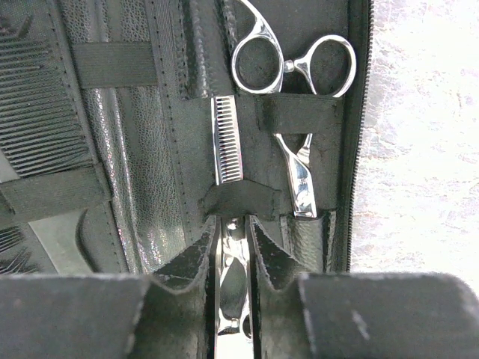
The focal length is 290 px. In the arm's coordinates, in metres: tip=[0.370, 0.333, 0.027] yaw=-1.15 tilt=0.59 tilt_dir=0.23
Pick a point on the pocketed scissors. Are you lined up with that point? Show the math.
Pocketed scissors: at (296, 161)
Spot straight below the gripper: (233, 216)
Error right in the image ≈ 0.033 m
Error up in the image ≈ 0.028 m
Image right, in the arm's axes = (cos(yaw), sin(yaw)) = (cos(-1.15), sin(-1.15)) = (0.408, -0.913)
Image up, in the arm's axes = (-sin(yaw), cos(yaw)) = (0.913, 0.408)
Move = error right × image right + error up × image up = 0.033 × (0.408, -0.913) + 0.028 × (0.913, 0.408) = (0.039, -0.019) m
Goal = tip + move = (0.370, 0.333) + (0.039, -0.019) = (0.409, 0.314) m
Distance to move = √(0.039² + (-0.019)²) = 0.043 m
Lined up (within 0.02 m)? 0.043 ≥ 0.02, so no
